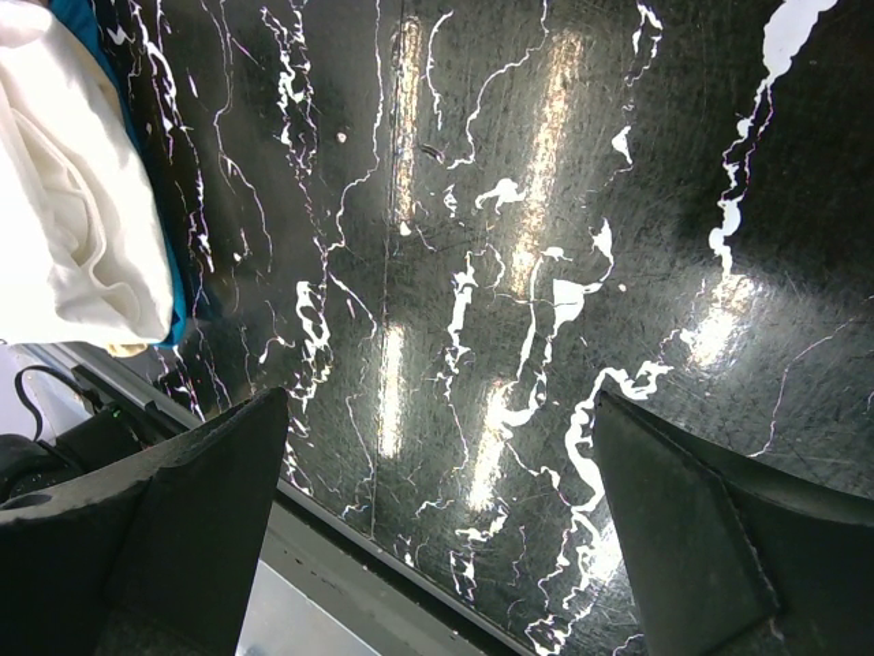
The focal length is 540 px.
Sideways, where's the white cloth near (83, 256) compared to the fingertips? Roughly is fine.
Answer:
Should be 21 centimetres to the left.
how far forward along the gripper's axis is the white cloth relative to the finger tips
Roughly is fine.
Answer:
The white cloth is 16 centimetres ahead.
